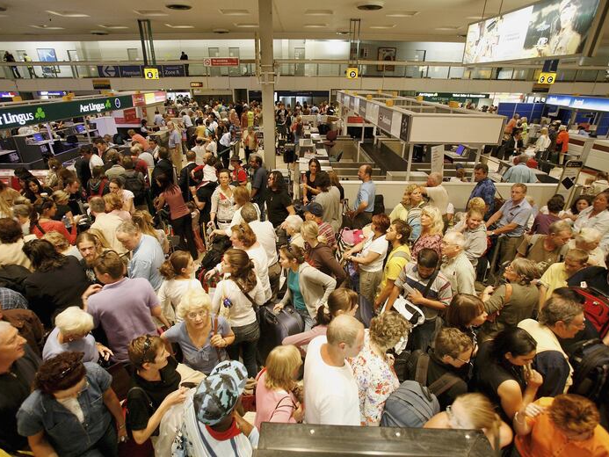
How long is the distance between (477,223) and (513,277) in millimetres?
1164

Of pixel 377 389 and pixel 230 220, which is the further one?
pixel 230 220

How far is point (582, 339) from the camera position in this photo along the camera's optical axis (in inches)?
94.7

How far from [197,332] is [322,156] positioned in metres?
6.86

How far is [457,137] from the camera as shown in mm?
5718

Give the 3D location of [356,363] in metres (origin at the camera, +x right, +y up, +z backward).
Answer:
(0.33, -0.86, -2.05)

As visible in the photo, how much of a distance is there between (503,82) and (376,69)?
7.00 m

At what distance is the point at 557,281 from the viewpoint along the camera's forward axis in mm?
2903

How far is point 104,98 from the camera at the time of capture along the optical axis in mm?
8991

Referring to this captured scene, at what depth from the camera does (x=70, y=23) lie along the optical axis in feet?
42.2

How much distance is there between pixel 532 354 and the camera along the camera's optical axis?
5.88 feet

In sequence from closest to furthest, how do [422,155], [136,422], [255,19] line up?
[136,422] → [422,155] → [255,19]

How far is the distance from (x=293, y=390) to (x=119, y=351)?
59.2 inches

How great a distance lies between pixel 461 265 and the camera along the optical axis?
2.96 m

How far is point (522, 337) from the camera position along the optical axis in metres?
1.80

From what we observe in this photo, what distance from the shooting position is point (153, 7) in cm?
994

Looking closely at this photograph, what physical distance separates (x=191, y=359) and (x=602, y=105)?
22237 millimetres

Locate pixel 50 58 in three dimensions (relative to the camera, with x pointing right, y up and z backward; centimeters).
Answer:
(-1593, 1067, -1994)

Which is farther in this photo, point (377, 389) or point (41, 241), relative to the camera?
point (41, 241)

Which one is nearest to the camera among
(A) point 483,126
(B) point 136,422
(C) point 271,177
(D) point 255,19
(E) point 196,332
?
(B) point 136,422

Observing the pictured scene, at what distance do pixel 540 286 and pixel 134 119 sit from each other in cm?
1408

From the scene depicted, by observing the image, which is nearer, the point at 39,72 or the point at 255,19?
the point at 255,19

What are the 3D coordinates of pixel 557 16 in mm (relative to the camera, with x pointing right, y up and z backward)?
(3510, 2945, -4479)
